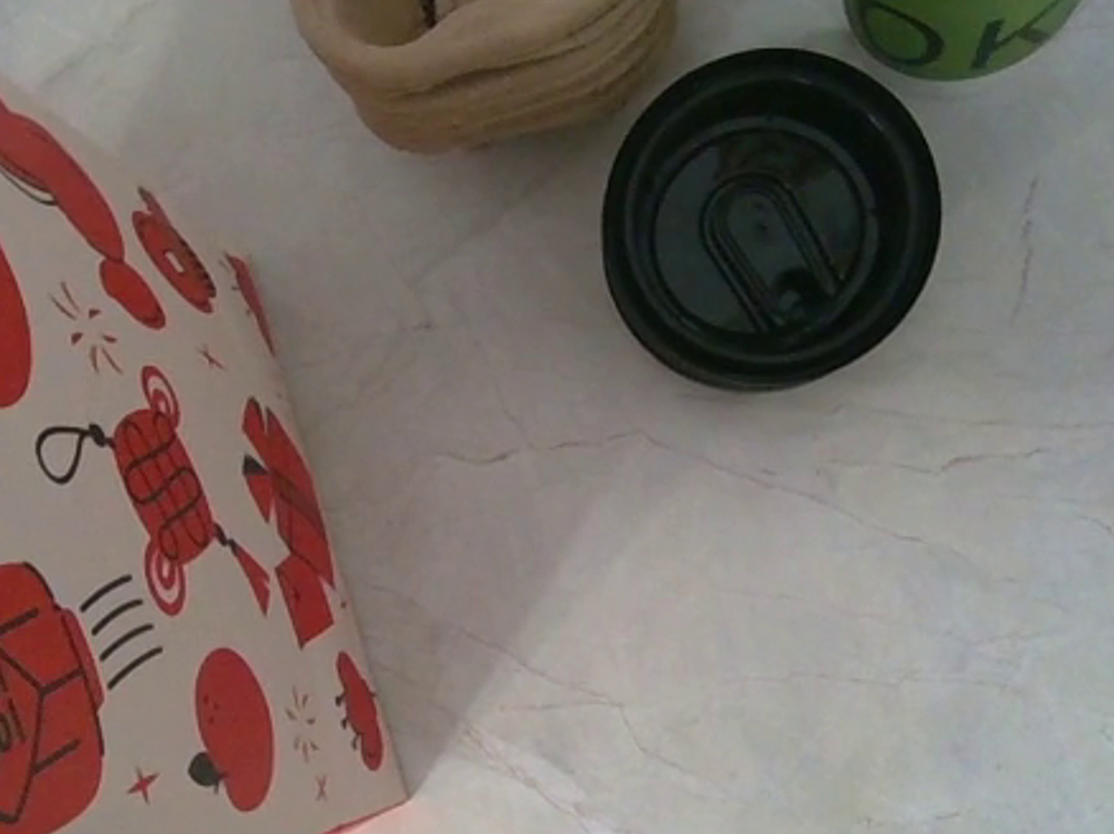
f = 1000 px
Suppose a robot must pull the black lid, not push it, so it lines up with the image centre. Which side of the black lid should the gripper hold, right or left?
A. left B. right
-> A
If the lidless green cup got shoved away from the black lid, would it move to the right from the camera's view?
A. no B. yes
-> B
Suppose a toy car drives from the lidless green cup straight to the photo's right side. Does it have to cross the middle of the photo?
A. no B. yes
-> A
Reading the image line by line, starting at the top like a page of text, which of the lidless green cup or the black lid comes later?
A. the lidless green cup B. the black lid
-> B
